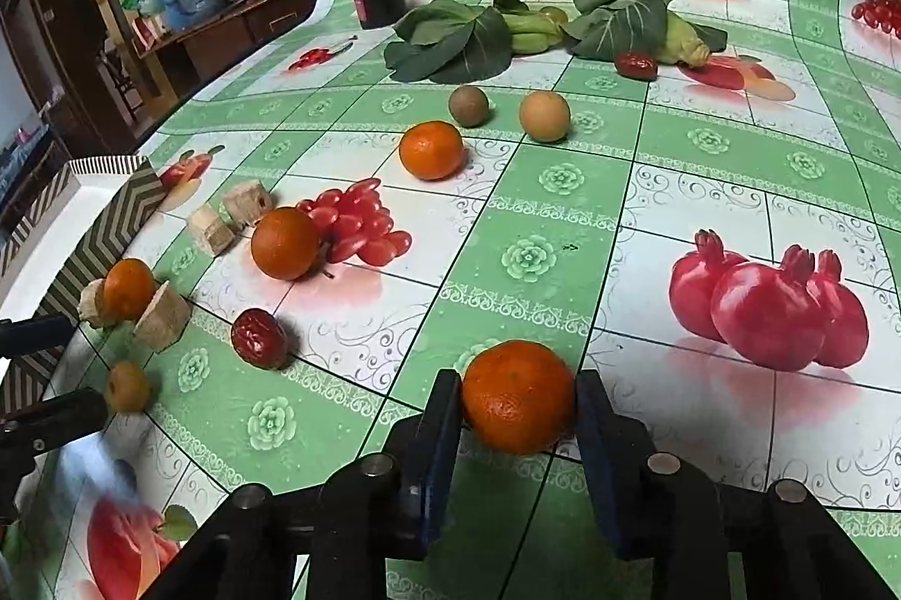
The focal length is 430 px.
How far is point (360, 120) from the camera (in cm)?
25.5
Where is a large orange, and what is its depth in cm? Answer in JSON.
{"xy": [515, 391], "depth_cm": 10.5}
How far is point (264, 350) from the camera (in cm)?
13.8
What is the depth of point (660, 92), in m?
0.240
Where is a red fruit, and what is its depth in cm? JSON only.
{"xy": [766, 313], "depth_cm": 13.9}
